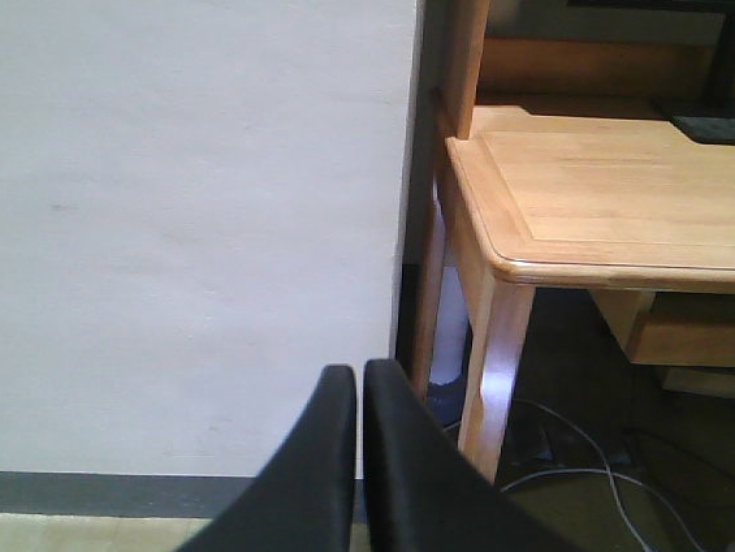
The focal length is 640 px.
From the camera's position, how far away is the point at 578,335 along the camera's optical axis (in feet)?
5.647

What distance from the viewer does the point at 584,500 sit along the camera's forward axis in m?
1.300

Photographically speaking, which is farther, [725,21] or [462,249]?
[725,21]

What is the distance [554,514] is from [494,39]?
0.880 metres

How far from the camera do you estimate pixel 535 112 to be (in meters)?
0.920

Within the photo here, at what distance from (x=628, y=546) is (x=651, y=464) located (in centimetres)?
21.8

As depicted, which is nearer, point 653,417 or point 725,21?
point 725,21

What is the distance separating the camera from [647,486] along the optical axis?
1334 millimetres

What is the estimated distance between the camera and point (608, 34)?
1.019 m

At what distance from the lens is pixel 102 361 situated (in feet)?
2.946

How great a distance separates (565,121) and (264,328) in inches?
20.45

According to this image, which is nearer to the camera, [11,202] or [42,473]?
[11,202]

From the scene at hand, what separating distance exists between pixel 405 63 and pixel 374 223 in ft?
0.644

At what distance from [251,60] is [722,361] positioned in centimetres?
56.2

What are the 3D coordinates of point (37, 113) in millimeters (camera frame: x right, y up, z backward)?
(-373, 183, -720)

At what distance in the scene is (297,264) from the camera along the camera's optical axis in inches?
32.39

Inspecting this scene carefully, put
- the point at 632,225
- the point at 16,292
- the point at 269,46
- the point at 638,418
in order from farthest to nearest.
1. the point at 638,418
2. the point at 16,292
3. the point at 269,46
4. the point at 632,225

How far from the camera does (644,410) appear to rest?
1508 mm

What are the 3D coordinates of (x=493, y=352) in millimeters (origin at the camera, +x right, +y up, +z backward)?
(122, -74, -632)

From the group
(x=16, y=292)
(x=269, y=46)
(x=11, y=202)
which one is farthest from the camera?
(x=16, y=292)

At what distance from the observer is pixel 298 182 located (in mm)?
768

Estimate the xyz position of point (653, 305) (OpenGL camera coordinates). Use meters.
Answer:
(0.263, -0.027, -0.604)

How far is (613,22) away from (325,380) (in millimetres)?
1075
